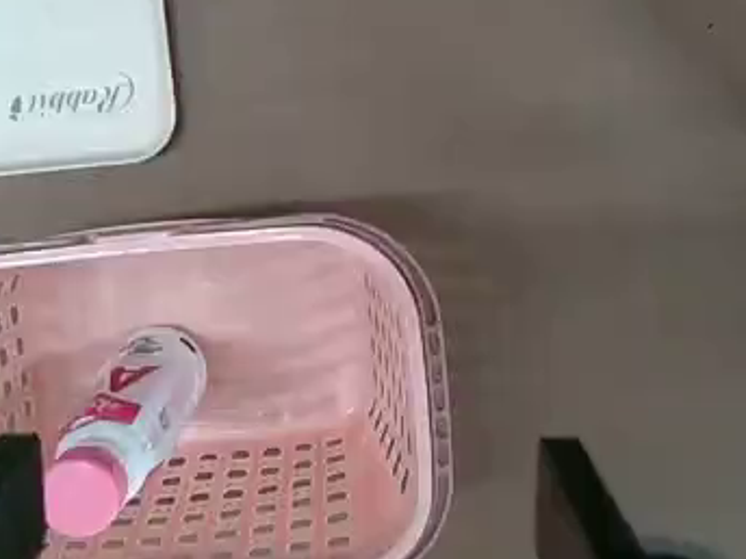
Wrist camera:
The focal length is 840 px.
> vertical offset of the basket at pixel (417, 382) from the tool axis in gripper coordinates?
87 mm down
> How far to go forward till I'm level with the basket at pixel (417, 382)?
261 mm
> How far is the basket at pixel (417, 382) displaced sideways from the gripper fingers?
43 mm right
